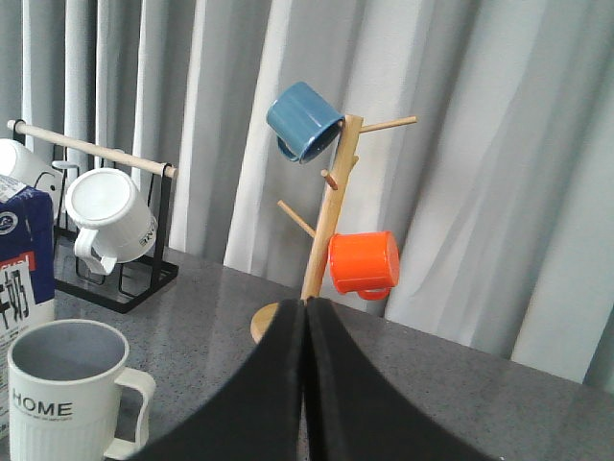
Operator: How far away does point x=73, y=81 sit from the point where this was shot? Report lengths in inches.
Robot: Approx. 29.4 inches.
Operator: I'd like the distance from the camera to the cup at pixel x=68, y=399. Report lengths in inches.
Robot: Approx. 13.0 inches.
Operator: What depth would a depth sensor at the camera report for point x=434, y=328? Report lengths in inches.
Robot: Approx. 27.2 inches.
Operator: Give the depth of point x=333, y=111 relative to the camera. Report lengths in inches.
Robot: Approx. 21.1 inches.
